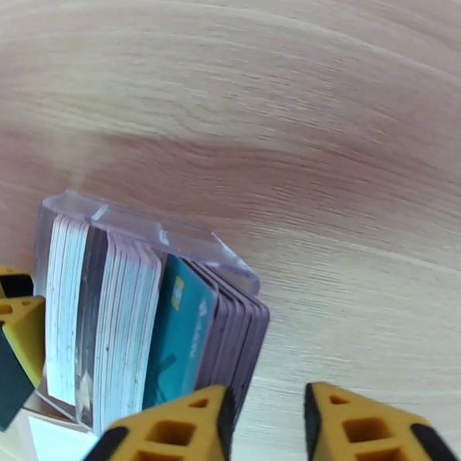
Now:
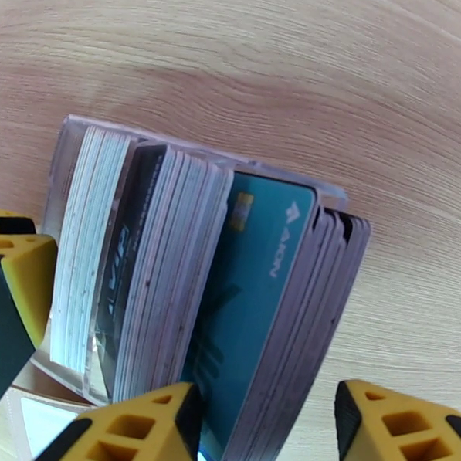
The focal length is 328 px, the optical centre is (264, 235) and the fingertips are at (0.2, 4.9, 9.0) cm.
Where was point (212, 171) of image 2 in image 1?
[144, 266]
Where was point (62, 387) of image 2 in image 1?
[60, 414]
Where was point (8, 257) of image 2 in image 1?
[8, 323]
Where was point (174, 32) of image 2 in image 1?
[135, 97]
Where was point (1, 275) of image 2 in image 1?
[4, 337]
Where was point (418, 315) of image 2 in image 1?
[379, 354]
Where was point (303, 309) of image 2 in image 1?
[214, 376]
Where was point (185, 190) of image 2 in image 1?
[125, 280]
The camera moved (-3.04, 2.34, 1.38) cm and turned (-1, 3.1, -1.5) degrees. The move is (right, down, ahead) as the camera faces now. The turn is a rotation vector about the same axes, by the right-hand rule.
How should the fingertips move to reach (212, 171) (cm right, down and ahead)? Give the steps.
In image 1: (144, 266)
Lens distortion: too large to triangulate
Estimated depth ~ 8.2 cm
Right of the camera = (x - centre x) * depth / focal length = (212 - 264) * 8.2 / 328 = -1.3 cm
Down from the camera = (y - centre y) * depth / focal length = (171 - 235) * 8.2 / 328 = -1.6 cm
From the fingertips = (right, down, depth) - fingertips = (-1.3, -1.6, 8.2) - (0.2, 4.9, 9.0) = (-1.5, -6.5, -0.8) cm
Would closing now pinch that exact spot? no
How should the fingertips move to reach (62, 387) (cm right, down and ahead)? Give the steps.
In image 1: (60, 414)
Lens distortion: too large to triangulate
Estimated depth ~ 15.1 cm
Right of the camera ~ -12.4 cm
Down from the camera ~ 9.3 cm
From the fingertips = (right, down, depth) - fingertips = (-12.4, 9.3, 15.1) - (0.2, 4.9, 9.0) = (-12.6, 4.4, 6.1) cm
Would closing now pinch that exact spot? no
